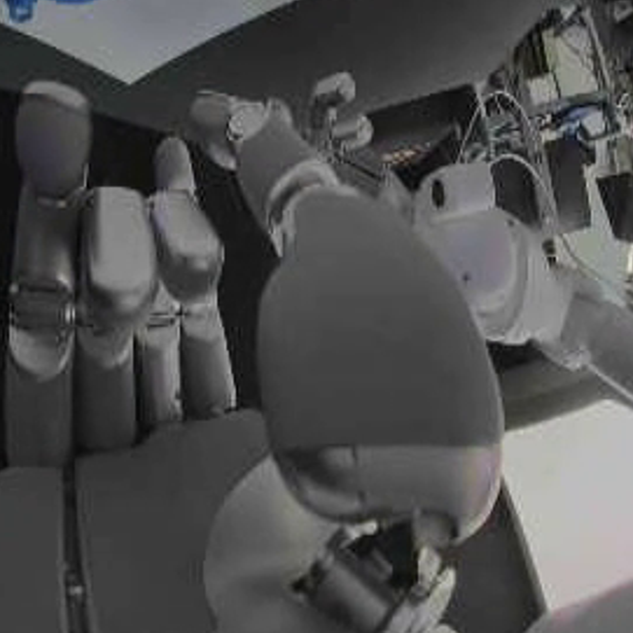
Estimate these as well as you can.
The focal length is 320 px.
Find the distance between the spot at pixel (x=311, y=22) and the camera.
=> About 257 millimeters from the camera.
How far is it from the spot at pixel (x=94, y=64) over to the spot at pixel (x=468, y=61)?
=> Looks like 558 millimeters.
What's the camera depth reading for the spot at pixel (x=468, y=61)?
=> 440 millimeters.
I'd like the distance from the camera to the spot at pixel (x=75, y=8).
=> Around 119 millimeters.
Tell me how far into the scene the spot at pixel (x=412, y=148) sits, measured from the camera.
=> Depth: 1416 millimeters.
